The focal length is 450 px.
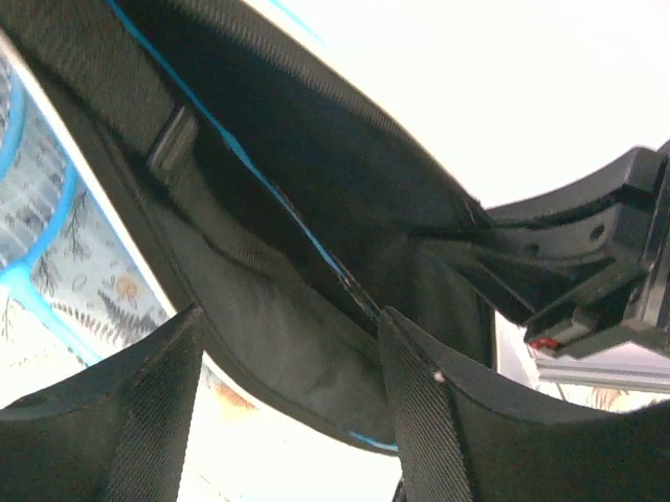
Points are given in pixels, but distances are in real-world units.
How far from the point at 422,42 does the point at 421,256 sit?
0.360 m

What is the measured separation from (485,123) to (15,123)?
1.709 feet

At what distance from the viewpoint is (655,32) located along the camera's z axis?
1.522 ft

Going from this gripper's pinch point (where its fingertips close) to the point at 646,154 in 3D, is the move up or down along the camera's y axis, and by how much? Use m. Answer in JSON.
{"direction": "up", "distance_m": 0.058}

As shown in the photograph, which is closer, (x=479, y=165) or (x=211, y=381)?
(x=211, y=381)

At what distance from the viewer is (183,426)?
11.4cm

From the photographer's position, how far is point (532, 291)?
0.765 ft

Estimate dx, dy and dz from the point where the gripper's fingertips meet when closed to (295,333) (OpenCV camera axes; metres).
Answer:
(-0.015, 0.040, 0.182)

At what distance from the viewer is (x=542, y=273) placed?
212 mm

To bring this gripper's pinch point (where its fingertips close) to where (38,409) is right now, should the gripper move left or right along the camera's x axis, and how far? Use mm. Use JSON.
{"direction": "left", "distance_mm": 30}

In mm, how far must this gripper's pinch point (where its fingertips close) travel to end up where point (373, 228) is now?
149

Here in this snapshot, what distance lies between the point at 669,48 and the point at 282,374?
491 mm

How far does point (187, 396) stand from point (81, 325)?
0.170 m

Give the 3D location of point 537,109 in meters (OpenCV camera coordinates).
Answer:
(0.241, -0.169, 0.557)

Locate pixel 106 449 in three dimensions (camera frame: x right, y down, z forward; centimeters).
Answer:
(-3.6, 3.1, 6.7)

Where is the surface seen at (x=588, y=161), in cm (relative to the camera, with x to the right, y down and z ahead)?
(31.1, -11.0, 57.7)

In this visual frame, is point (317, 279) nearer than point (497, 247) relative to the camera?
No

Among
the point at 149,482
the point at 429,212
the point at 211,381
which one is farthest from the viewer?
the point at 211,381

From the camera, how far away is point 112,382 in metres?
0.080

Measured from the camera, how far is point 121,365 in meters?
0.090

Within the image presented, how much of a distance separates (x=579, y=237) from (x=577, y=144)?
1.463ft

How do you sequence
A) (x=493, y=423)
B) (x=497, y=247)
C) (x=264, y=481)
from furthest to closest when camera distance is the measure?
(x=264, y=481) → (x=497, y=247) → (x=493, y=423)

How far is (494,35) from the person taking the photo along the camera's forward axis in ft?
1.695

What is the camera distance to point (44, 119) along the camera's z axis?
9.55 inches

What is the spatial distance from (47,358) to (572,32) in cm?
55.8

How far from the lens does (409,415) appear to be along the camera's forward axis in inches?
4.12

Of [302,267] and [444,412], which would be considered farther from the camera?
[302,267]
